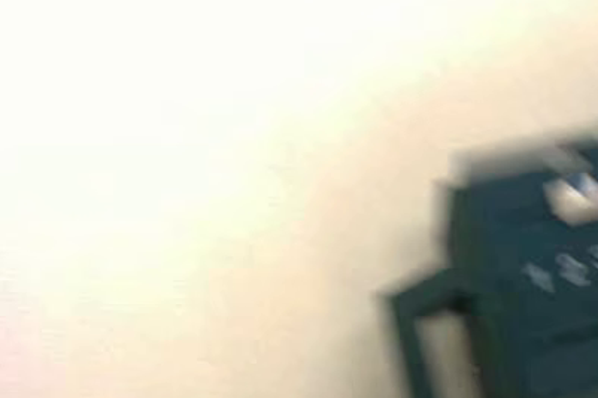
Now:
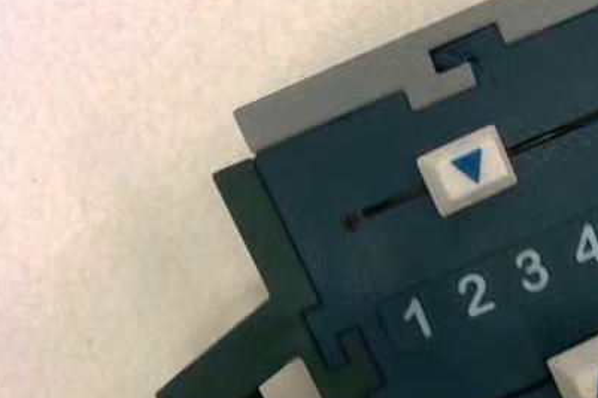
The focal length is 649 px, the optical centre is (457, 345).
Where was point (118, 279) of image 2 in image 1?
[321, 291]
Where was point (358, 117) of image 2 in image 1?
[524, 172]
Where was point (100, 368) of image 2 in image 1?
[290, 348]
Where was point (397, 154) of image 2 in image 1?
[541, 192]
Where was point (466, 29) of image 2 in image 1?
[584, 142]
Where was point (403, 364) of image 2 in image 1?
[527, 304]
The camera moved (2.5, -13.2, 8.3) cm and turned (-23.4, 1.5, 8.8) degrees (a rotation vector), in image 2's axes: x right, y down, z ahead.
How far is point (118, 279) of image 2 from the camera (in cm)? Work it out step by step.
Match in image 1: (321, 291)
Lens distortion: small
With the camera's turn undone = (321, 291) rotated by (23.4, -1.5, -8.8) degrees = (255, 25)
Shift in y = 25 - 279 = -254 px
Pixels from centre = 25 - 345 = -320 px
Depth = (focal length * move down - pixels from centre * move ahead) / shift = (649 * (-13.2) - (-320) * 8.3) / (-254) = (-8566.8 - (-2656)) / (-254) = -5910.8 / (-254) = 23.3 cm
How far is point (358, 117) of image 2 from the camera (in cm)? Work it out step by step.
Match in image 1: (524, 172)
Lens distortion: small
With the camera's turn undone = (524, 172) rotated by (23.4, -1.5, -8.8) degrees = (463, -176)
Shift in y = -176 - 117 = -293 px
Pixels from centre = -176 - 345 = -521 px
Depth = (focal length * move down - pixels from centre * move ahead) / shift = (649 * (-13.2) - (-521) * 8.3) / (-293) = (-8566.8 - (-4324.3)) / (-293) = -4242.5 / (-293) = 14.5 cm
